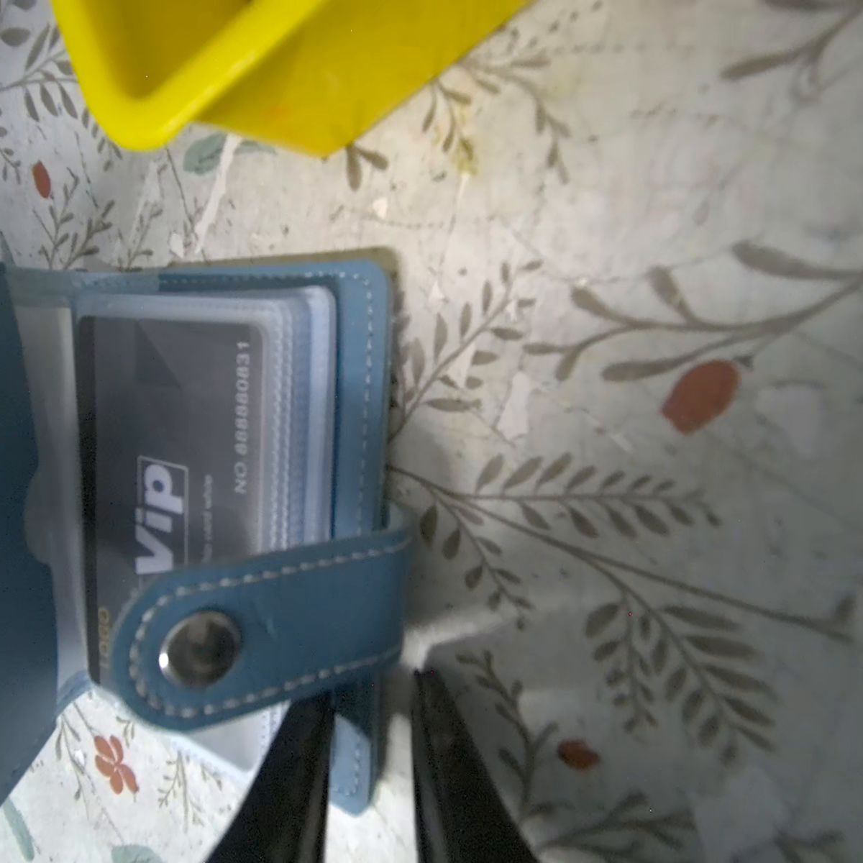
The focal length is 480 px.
gripper translation to the yellow tray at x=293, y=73 (cm; positive means right and down and forward): [-1.1, -9.7, 0.9]
